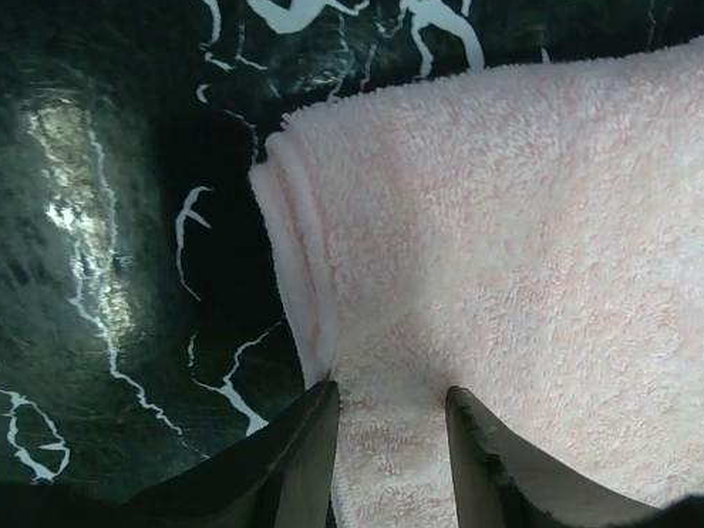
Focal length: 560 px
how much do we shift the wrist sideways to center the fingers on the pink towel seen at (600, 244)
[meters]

right 0.057 meters

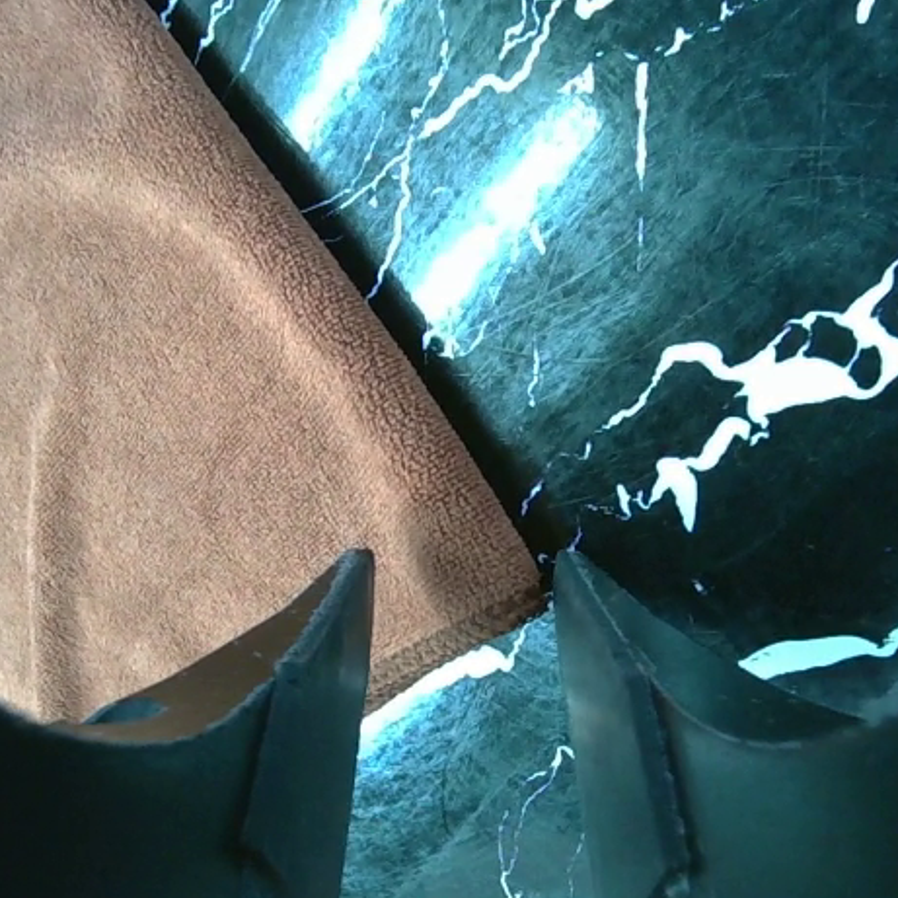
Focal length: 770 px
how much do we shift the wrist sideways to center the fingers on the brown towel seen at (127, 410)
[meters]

left 0.090 meters

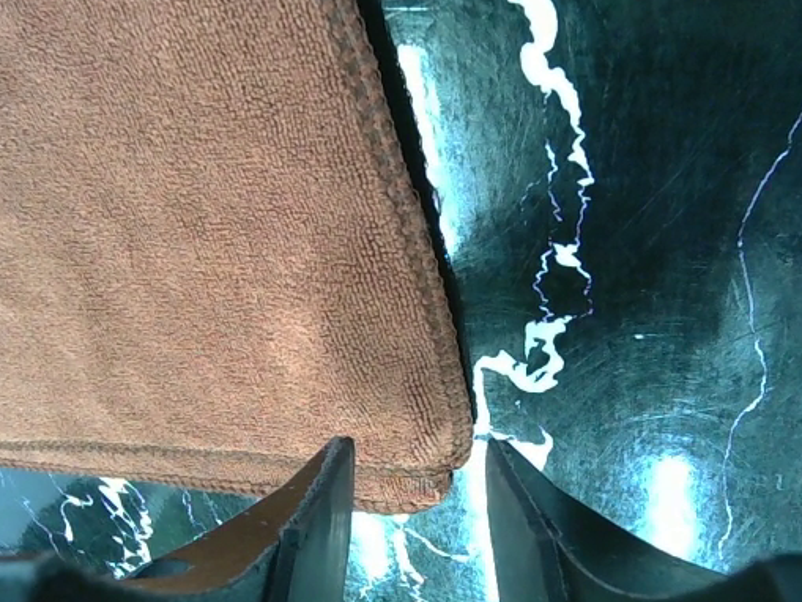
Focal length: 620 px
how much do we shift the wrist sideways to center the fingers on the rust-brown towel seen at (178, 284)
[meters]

left 0.067 meters

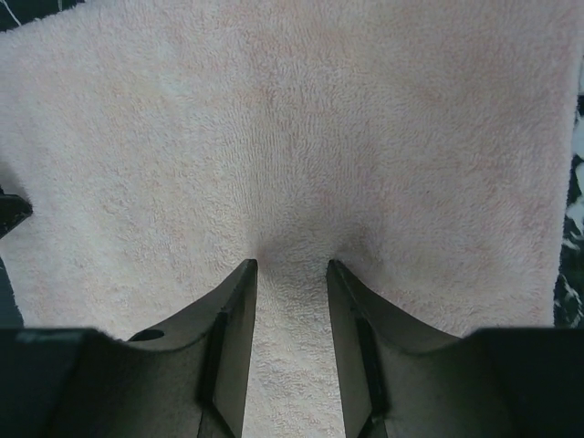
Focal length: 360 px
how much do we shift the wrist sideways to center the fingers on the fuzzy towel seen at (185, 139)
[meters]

left 0.047 meters

